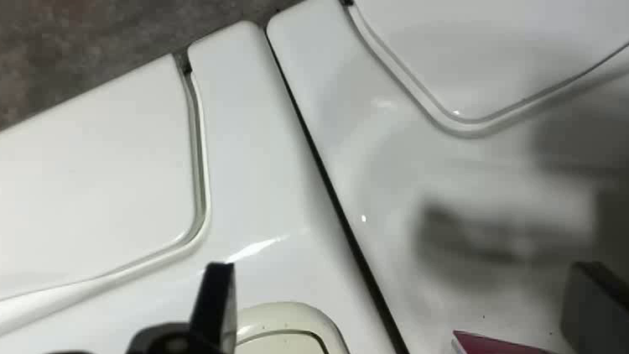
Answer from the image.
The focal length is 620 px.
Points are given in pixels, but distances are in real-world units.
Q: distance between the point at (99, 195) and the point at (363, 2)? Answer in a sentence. The actual distance between the point at (99, 195) and the point at (363, 2) is close to 9 inches.
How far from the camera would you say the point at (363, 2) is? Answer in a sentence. From where the picture was taken, the point at (363, 2) is about 17 inches away.
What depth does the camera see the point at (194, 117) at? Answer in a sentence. The point at (194, 117) has a depth from the camera of 17 inches.
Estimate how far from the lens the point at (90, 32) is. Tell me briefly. The point at (90, 32) is at a depth of 46 inches.
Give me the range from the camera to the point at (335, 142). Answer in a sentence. The point at (335, 142) has a depth from the camera of 16 inches.
